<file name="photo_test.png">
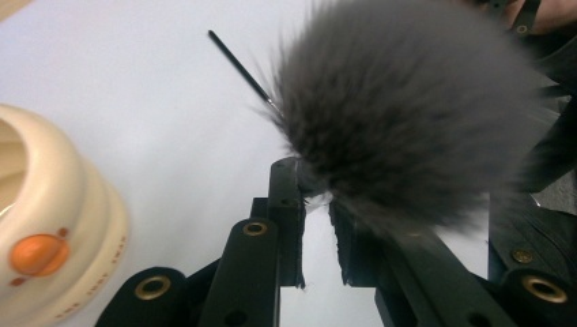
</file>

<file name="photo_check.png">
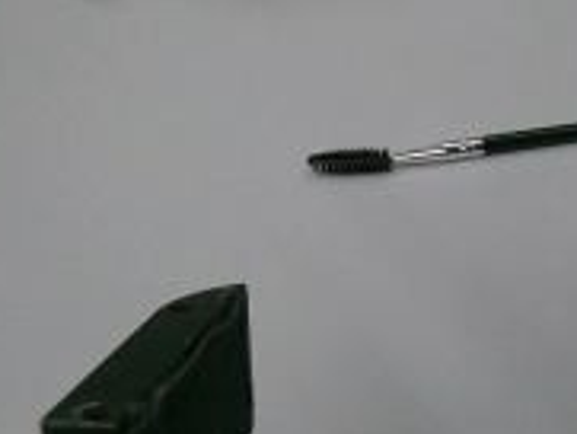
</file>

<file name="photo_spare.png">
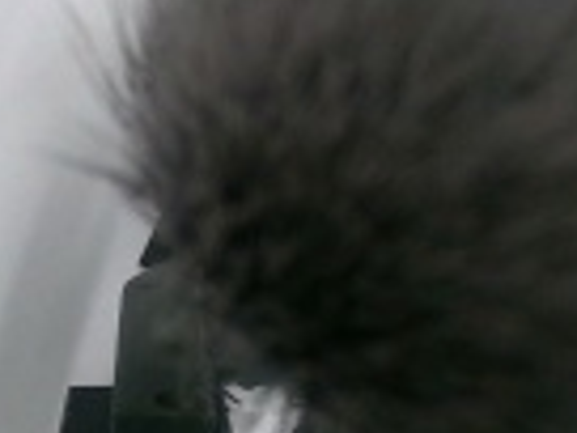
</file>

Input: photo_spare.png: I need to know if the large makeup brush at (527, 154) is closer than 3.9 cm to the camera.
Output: No
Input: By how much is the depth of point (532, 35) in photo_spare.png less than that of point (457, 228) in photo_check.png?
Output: 13.2 cm
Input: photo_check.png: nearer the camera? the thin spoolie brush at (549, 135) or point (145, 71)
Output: The thin spoolie brush at (549, 135)
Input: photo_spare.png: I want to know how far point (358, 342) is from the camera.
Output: 6.8 cm
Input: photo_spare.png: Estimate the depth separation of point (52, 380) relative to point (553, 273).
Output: 15.1 cm
